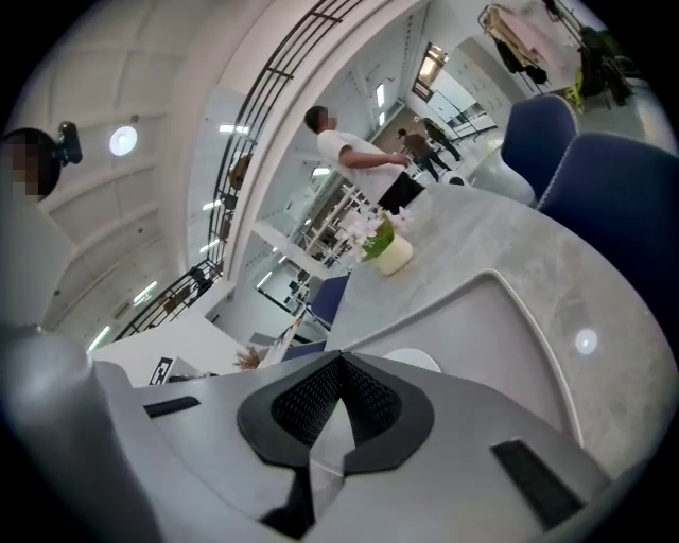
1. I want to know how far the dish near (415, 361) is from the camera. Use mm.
It's about 224 millimetres away.
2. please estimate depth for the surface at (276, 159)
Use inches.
That's 84.8 inches.
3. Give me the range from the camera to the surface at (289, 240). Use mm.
3208 millimetres.
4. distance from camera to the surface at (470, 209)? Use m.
The camera is 0.342 metres from the surface at (470, 209).
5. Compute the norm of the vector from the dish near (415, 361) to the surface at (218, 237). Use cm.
Approximately 511.0 centimetres.
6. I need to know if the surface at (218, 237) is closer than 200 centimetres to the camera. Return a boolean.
false
